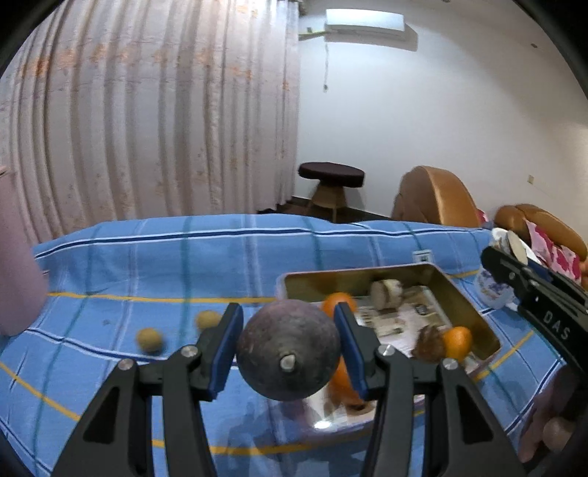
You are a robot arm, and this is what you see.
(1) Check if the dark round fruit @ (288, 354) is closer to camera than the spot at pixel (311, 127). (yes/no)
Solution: yes
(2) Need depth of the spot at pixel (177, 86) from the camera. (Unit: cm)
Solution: about 83.5 cm
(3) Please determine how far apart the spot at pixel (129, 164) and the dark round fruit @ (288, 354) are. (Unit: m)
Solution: about 1.133 m
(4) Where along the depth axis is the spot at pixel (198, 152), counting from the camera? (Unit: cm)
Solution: about 109.7 cm
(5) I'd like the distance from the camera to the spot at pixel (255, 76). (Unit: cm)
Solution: about 137.0 cm
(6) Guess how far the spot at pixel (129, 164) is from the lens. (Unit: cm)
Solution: about 80.8 cm
